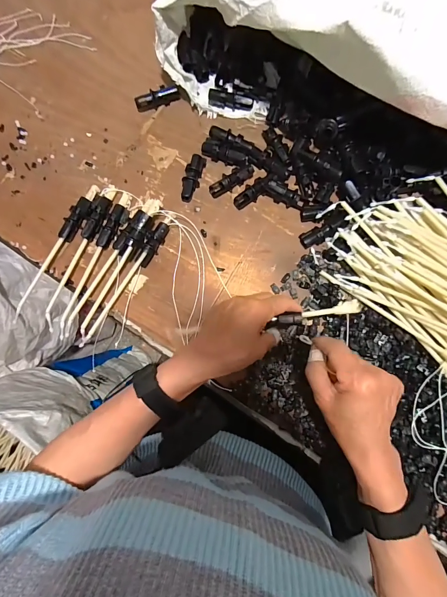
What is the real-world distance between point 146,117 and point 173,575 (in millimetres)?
534

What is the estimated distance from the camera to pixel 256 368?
16.16 inches

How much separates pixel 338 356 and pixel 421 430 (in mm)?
178

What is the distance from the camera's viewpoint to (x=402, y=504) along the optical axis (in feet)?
0.899

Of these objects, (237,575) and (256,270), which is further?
(256,270)

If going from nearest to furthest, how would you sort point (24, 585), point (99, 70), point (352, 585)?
point (24, 585), point (352, 585), point (99, 70)

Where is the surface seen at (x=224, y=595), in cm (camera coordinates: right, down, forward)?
(0.0, 16.8, 17.6)

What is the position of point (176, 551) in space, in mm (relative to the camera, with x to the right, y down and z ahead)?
(-29, 155, 191)

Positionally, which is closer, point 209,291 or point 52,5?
point 209,291

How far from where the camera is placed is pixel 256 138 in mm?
464

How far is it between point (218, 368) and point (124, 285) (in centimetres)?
21.3

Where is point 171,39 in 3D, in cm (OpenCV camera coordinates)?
(-6.9, -34.3, 41.3)

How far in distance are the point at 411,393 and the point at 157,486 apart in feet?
1.023

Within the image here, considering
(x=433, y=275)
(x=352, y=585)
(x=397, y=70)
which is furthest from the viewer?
(x=433, y=275)

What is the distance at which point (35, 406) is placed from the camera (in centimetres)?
59.3

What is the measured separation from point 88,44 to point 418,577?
77.9 centimetres

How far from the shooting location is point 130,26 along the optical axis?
19.40 inches

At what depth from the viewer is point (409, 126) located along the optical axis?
39.8cm

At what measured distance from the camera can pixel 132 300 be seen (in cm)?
43.6

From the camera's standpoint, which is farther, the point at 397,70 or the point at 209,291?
the point at 209,291

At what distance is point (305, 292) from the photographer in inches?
16.70

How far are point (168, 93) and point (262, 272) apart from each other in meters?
0.302

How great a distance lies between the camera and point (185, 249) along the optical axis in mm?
445
